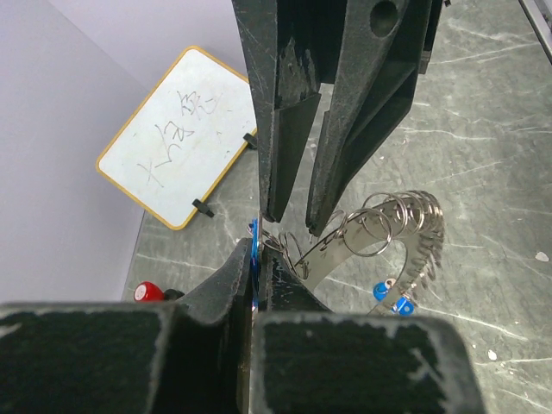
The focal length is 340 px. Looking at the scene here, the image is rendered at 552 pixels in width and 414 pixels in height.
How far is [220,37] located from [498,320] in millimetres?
656

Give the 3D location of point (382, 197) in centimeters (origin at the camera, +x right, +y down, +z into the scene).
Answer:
(14.1, -1.6, 44.2)

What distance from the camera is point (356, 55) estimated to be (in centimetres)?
10.5

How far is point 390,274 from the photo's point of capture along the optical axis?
0.39 meters

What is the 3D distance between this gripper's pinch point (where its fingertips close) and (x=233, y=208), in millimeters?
439

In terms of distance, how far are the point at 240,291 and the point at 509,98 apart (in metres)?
0.47

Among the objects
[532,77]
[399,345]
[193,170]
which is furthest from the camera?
[193,170]

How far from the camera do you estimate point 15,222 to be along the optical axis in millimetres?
528

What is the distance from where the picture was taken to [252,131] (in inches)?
23.82

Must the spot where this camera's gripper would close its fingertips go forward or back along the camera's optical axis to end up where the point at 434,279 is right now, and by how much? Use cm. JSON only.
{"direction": "forward", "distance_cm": 21.5}

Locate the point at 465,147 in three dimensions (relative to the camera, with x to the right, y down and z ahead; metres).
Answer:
(0.235, -0.077, 0.414)

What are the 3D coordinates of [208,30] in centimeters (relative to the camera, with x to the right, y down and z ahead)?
(-13.2, -35.2, 66.0)

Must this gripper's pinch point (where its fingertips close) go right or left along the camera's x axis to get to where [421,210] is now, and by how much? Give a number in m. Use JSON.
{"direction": "right", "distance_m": 0.072}

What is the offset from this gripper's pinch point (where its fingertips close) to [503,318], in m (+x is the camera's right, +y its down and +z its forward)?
(0.216, 0.085, 0.169)

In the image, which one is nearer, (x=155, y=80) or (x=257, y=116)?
(x=257, y=116)

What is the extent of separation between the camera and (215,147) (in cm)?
60.6

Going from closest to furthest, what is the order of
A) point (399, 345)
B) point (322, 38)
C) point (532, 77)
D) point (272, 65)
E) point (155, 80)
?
point (399, 345) → point (272, 65) → point (322, 38) → point (532, 77) → point (155, 80)

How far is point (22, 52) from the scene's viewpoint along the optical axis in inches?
22.73

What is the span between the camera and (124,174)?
610 mm

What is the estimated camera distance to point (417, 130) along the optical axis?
1.509 ft

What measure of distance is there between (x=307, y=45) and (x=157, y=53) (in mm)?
689

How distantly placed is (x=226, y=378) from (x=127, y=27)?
767mm

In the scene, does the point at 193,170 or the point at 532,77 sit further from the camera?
the point at 193,170

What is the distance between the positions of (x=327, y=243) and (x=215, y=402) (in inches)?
3.89

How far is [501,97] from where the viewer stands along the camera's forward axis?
41.8 centimetres

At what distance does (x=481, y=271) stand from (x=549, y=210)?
0.09 meters
